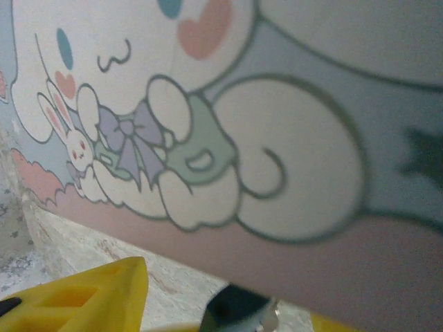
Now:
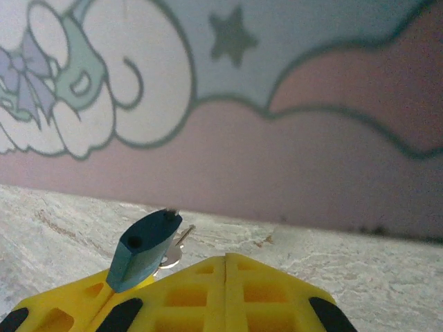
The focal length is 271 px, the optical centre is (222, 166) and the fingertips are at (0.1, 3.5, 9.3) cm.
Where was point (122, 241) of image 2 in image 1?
[210, 306]
